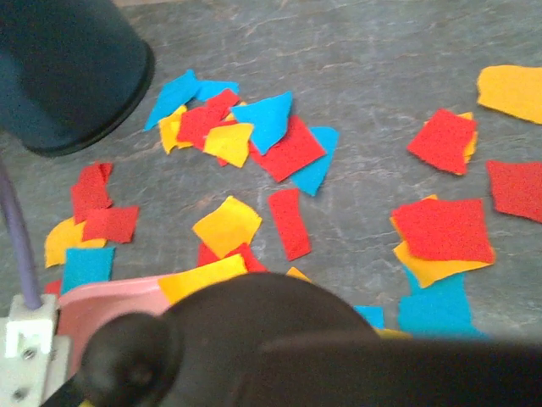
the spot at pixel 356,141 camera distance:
0.327m
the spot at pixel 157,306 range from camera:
0.297m
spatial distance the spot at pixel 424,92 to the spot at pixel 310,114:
0.116m
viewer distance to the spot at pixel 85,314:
0.289m
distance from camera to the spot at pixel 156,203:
0.360m
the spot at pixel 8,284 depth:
0.367m
